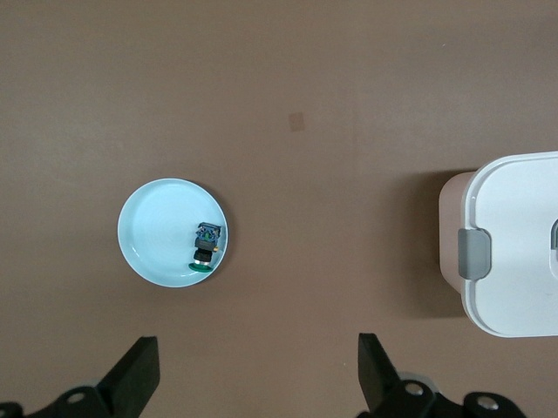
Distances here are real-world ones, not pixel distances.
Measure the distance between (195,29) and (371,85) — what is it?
0.971 feet

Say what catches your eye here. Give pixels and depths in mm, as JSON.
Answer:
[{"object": "blue plate", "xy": [153, 235], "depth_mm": 576}]

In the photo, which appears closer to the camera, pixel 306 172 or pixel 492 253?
pixel 492 253

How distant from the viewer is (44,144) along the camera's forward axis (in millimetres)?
562

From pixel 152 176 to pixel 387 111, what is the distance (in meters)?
0.403

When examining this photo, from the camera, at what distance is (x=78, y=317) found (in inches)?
23.55

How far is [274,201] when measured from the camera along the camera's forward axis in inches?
22.35

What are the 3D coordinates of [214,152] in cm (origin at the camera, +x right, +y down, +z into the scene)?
(-11.2, -9.9, 55.9)

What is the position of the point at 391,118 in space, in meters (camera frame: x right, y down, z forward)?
(0.177, -0.153, 0.548)

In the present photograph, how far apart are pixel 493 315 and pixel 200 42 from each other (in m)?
0.579

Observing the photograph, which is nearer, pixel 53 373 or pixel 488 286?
pixel 488 286

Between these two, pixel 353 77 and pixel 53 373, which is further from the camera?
pixel 53 373

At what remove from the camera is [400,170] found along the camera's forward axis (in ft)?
1.829

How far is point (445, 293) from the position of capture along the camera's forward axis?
582mm

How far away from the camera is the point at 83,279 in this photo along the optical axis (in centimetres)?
58.9

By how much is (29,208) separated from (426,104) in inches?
27.20

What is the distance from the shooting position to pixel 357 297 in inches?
23.05

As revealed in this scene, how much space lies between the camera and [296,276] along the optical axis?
583 mm
